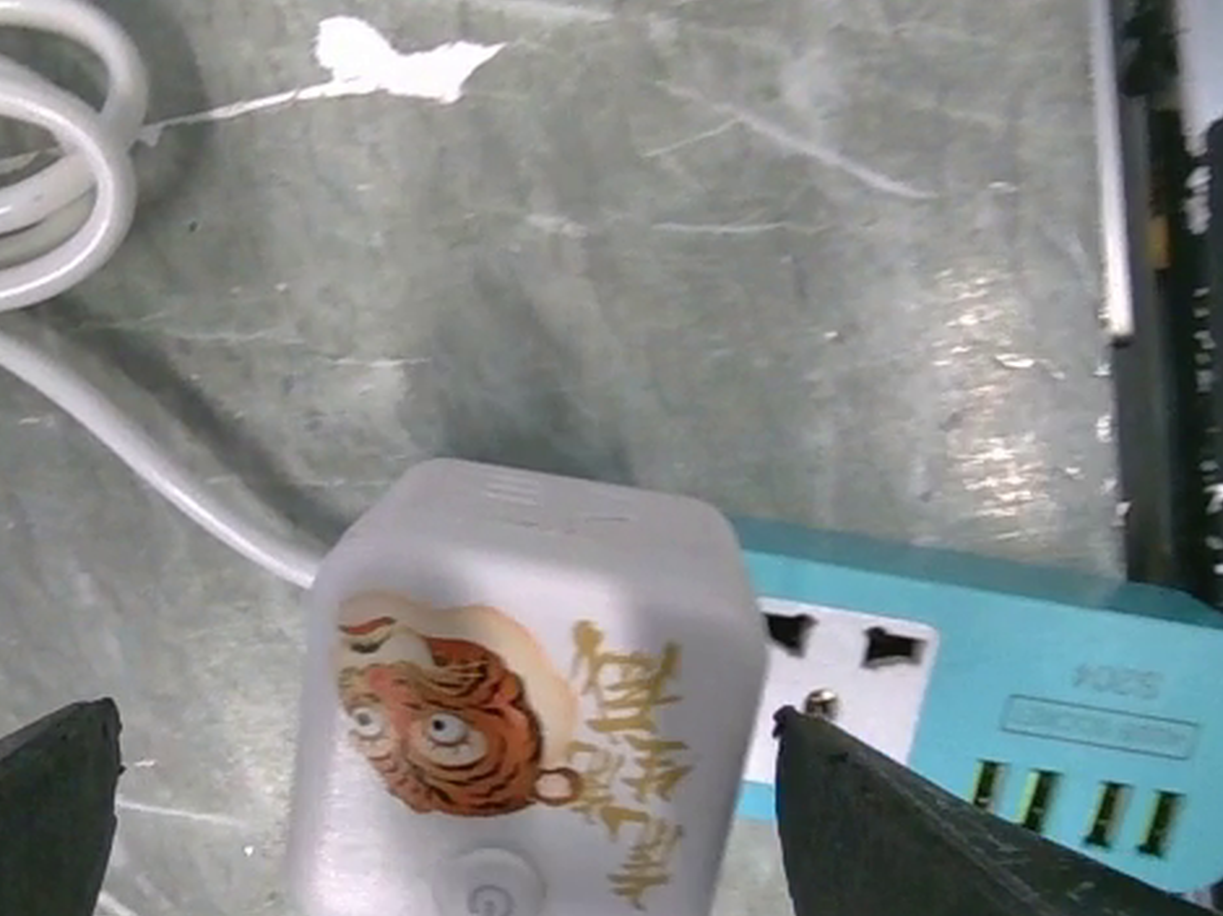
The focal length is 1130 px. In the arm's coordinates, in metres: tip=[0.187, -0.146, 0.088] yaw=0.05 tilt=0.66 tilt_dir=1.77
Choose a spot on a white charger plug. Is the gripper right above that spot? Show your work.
White charger plug: at (537, 662)
Spot straight below the gripper: (445, 724)
Error right in the picture ≈ 0.013 m
Error up in the picture ≈ 0.012 m
Picture right, in the arm's axes = (cos(yaw), sin(yaw)) = (cos(0.05), sin(0.05)) = (0.999, 0.050)
Picture up, in the arm's axes = (-sin(yaw), cos(yaw)) = (-0.050, 0.999)
Move = error right * picture right + error up * picture up = 0.013 * (0.999, 0.050) + 0.012 * (-0.050, 0.999) = (0.012, 0.013) m
Target = tip + move = (0.187, -0.146) + (0.012, 0.013) = (0.199, -0.133) m
Distance to move = sqrt(0.012^2 + 0.013^2) = 0.018 m
Lined up (within 0.02 m)? 0.018 < 0.02, so yes
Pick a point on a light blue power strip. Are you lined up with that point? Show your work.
Light blue power strip: at (1112, 703)
Spot straight below the gripper: (445, 724)
Error right in the picture ≈ 0.108 m
Error up in the picture ≈ -0.011 m
Picture right, in the arm's axes = (cos(yaw), sin(yaw)) = (cos(0.05), sin(0.05)) = (0.999, 0.050)
Picture up, in the arm's axes = (-sin(yaw), cos(yaw)) = (-0.050, 0.999)
Move = error right * picture right + error up * picture up = 0.108 * (0.999, 0.050) + (-0.011) * (-0.050, 0.999) = (0.108, -0.006) m
Target = tip + move = (0.187, -0.146) + (0.108, -0.006) = (0.295, -0.152) m
Distance to move = sqrt(0.108^2 + (-0.006)^2) = 0.108 m
Lined up (within 0.02 m)? 0.108 >= 0.02, so no
